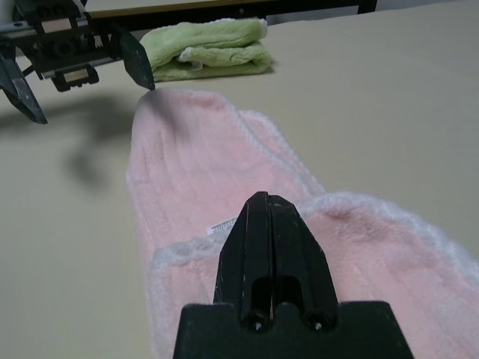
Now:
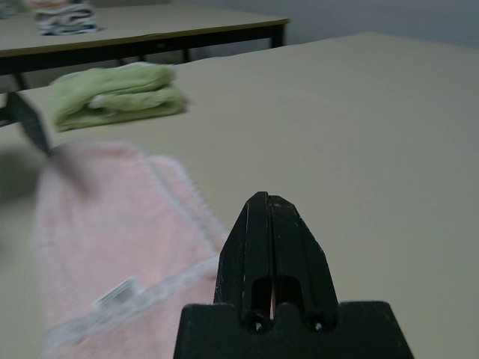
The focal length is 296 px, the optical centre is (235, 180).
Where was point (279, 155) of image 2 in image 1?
[381, 121]
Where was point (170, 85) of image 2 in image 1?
[258, 43]
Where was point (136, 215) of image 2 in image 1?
[231, 163]
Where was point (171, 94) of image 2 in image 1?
[259, 51]
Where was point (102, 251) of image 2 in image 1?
[199, 193]
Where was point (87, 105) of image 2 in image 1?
[176, 57]
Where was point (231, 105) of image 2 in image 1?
[322, 68]
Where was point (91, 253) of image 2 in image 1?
[188, 193]
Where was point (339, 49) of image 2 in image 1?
[446, 17]
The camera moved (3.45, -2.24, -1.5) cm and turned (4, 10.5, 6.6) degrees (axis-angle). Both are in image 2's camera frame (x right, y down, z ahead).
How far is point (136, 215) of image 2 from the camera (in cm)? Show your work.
Match in image 1: (231, 163)
Lens distortion: small
Without the rotation = (231, 163) rotated by (-4, -10.5, -6.6) degrees = (175, 187)
Disparity in x = 175 - 136 = 39 px
Pixels from centre = 175 - 235 = -60 px
Depth = (focal length * move right - pixels from centre * move ahead) / disparity = (296 * 3.45 - (-60) * (-1.5)) / 39 = (1021.2 - 90) / 39 = 931.2 / 39 = 23.9 cm
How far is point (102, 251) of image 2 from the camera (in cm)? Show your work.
Match in image 1: (199, 193)
Lens distortion: small
Without the rotation = (199, 193) rotated by (-4, -10.5, -6.6) degrees = (145, 222)
Disparity in x = 145 - 102 = 43 px
Pixels from centre = 145 - 235 = -90 px
Depth = (focal length * move right - pixels from centre * move ahead) / disparity = (296 * 3.45 - (-90) * (-1.5)) / 43 = (1021.2 - 135) / 43 = 886.2 / 43 = 20.6 cm
